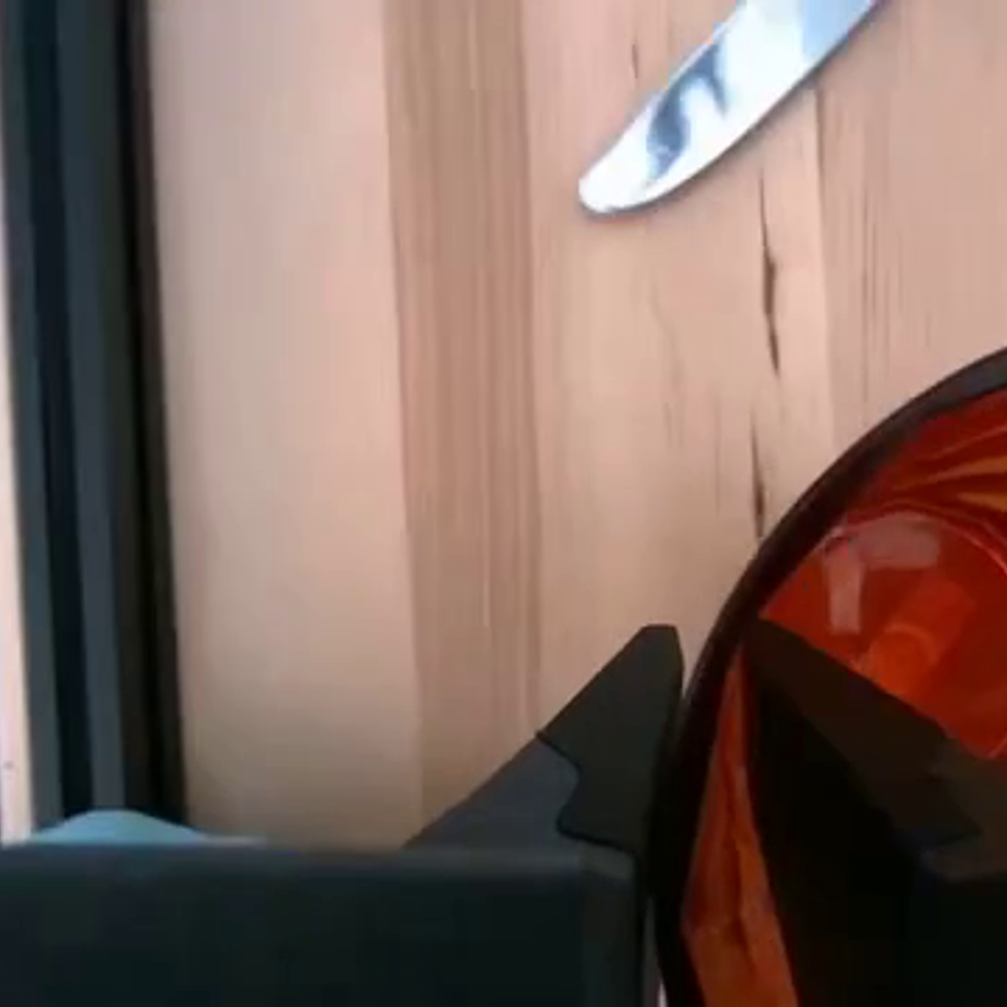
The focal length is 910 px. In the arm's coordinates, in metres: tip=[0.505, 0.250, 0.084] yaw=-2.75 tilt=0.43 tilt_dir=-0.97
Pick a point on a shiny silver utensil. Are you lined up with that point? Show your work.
Shiny silver utensil: at (776, 40)
Spot straight below the gripper: (718, 636)
Error right in the picture ≈ 0.013 m
Error up in the picture ≈ 0.115 m
Picture right, in the arm's axes = (cos(yaw), sin(yaw)) = (cos(-2.75), sin(-2.75)) = (-0.924, -0.382)
Picture up, in the arm's axes = (-sin(yaw), cos(yaw)) = (0.382, -0.924)
Move = error right × picture right + error up × picture up = 0.013 × (-0.924, -0.382) + 0.115 × (0.382, -0.924) = (0.032, -0.111) m
Target = tip + move = (0.505, 0.250) + (0.032, -0.111) = (0.537, 0.139) m
Length of the move = √(0.032² + (-0.111)²) = 0.116 m
Lined up (within 0.02 m)? 0.116 ≥ 0.02, so no
